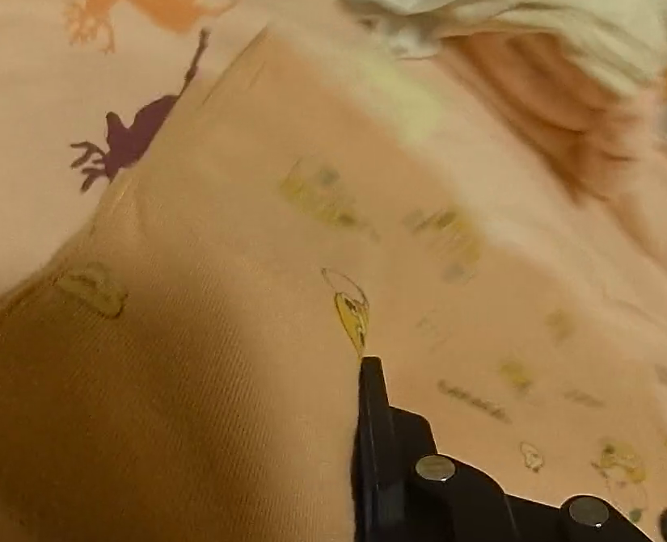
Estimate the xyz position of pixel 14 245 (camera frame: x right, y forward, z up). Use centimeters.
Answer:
(-9.6, 12.8, 0.7)

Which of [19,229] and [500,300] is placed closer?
[19,229]

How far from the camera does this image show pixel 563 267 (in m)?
0.330

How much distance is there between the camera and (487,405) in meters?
0.216

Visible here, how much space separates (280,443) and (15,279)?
3.74 inches

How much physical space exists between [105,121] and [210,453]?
0.137 meters

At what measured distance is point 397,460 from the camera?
0.288 ft

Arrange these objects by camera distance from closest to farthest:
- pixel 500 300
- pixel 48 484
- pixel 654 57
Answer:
pixel 48 484 < pixel 500 300 < pixel 654 57

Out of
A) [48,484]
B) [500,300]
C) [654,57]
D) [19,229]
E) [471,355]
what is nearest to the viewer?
[48,484]

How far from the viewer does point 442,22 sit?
0.335m

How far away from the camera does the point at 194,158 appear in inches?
6.92

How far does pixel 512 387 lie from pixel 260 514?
189mm

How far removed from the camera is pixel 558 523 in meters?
0.073

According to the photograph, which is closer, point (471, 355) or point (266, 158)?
point (266, 158)

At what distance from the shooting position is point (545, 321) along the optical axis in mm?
284

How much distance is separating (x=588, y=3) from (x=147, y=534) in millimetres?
406

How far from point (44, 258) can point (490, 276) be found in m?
0.221

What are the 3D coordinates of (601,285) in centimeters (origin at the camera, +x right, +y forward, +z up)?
(21.5, 36.0, -1.4)

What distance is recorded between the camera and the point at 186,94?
0.193m

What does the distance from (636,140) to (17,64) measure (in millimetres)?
413

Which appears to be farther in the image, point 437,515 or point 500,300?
point 500,300

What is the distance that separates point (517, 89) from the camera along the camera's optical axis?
0.370 m

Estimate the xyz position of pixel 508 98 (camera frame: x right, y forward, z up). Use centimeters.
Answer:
(14.7, 38.3, 14.3)
